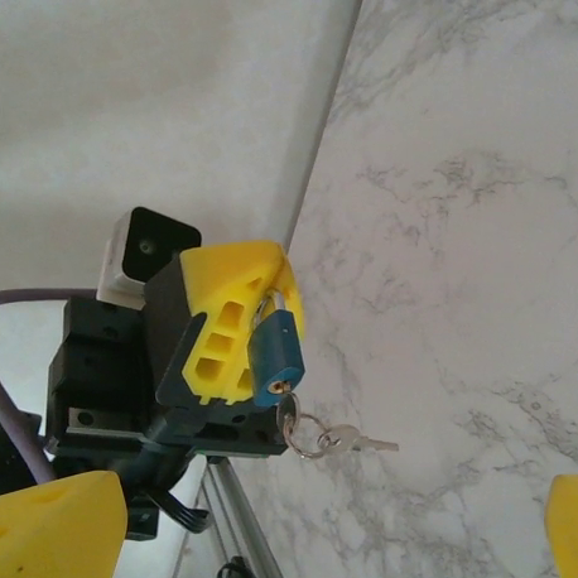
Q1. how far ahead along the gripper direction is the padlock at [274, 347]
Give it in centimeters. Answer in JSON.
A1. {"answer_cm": 8}

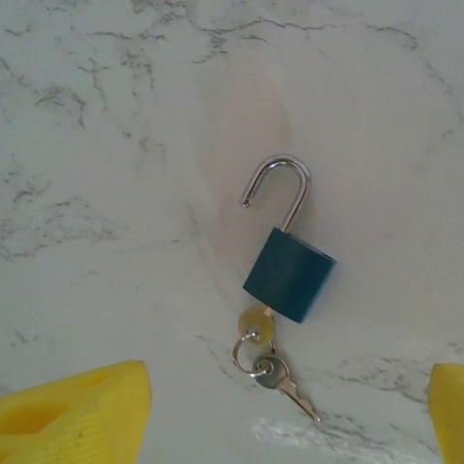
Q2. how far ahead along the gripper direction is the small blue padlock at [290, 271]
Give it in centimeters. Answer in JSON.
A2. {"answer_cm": 4}

